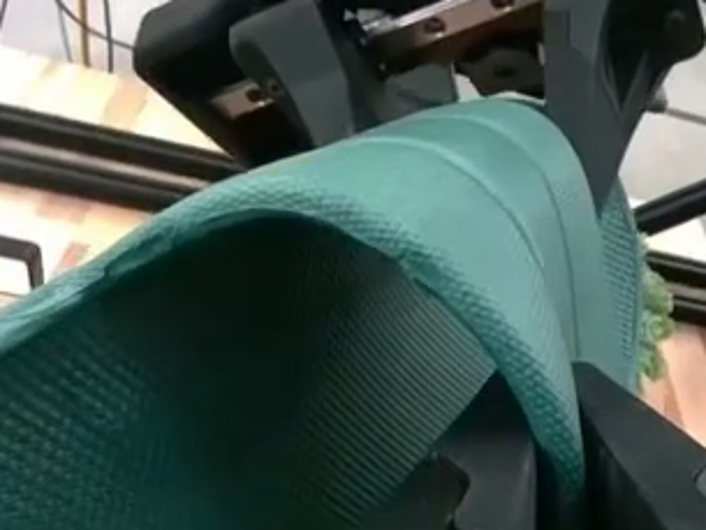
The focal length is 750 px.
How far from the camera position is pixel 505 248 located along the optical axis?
0.089 m

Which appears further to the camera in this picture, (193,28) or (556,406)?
(193,28)

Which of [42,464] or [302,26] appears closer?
[42,464]

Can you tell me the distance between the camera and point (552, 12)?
15.7cm

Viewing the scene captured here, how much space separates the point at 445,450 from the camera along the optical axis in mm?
75

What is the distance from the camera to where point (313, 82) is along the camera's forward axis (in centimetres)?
19.7

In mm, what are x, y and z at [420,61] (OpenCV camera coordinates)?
(19, -55, 203)

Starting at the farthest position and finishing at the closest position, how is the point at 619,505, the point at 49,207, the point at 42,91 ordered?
the point at 42,91
the point at 49,207
the point at 619,505

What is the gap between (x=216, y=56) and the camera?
0.720 ft

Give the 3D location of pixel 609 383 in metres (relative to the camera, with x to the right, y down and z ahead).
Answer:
(0.033, 0.015, 0.092)

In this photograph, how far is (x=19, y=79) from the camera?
713 mm

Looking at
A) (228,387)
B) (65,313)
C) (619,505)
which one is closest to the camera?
(619,505)

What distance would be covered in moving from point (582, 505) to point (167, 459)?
66mm

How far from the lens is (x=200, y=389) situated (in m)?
0.121

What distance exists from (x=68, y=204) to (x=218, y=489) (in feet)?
1.725

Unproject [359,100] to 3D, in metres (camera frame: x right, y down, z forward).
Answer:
(0.002, -0.042, 0.195)

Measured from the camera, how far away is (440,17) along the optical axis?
7.63 inches

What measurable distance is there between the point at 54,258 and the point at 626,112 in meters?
0.490

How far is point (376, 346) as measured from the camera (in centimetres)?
13.8

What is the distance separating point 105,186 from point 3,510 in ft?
1.769

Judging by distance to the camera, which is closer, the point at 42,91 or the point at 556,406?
the point at 556,406

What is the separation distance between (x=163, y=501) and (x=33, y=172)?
1.782 feet
